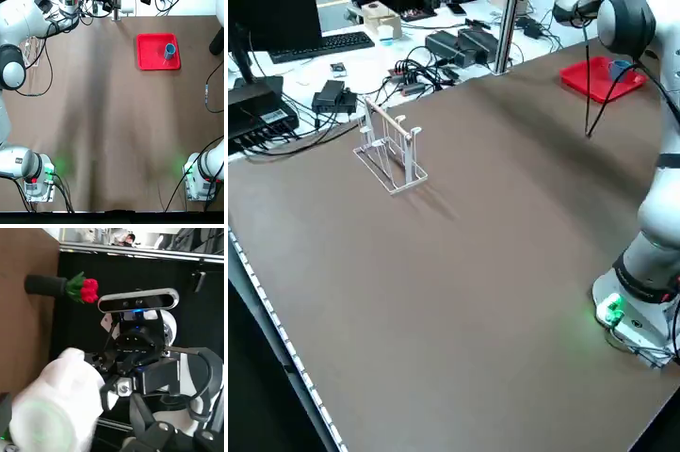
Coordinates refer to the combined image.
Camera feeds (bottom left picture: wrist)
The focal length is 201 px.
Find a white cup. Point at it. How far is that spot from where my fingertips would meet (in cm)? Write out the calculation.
Where the fingertips would meet: pixel (72, 396), depth: about 15.6 cm
White cup: pixel (59, 408), depth: about 17.9 cm
Ahead = object depth - fingertip depth = 17.9 - 15.6 = 2.3 cm
Right of the fingertips: about -1.3 cm
Down from the fingertips: about 1.9 cm
Distance = sqrt(ahead^2 + right^2 + down^2) = sqrt(2.3^2 + (-1.3)^2 + 1.9^2) = 3.3 cm
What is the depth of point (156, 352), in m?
0.284
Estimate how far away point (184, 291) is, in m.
1.141
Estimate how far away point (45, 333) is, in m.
1.300
